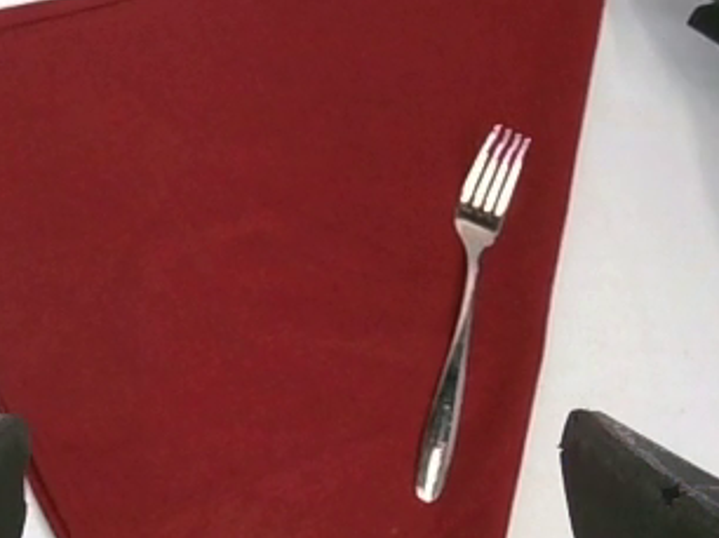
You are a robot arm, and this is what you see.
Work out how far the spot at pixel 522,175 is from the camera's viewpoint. From the lens, the spot at pixel 522,175 is about 504 mm away.
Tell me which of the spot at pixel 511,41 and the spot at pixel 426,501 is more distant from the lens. Of the spot at pixel 511,41 and the spot at pixel 426,501, the more remote from the camera is the spot at pixel 511,41.
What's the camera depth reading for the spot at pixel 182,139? Looking through the camera, the spot at pixel 182,139 is about 434 mm away.
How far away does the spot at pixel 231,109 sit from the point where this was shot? The depth of the spot at pixel 231,109 is 449 mm.
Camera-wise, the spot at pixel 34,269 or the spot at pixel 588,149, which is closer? Of the spot at pixel 34,269 and the spot at pixel 588,149, nearest the camera position is the spot at pixel 34,269.
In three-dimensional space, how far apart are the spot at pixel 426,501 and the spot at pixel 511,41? The distance of the spot at pixel 426,501 from the spot at pixel 511,41 is about 267 mm.
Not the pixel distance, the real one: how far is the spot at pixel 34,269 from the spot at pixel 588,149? The real-world distance between the spot at pixel 34,269 and the spot at pixel 588,149 is approximately 315 mm.
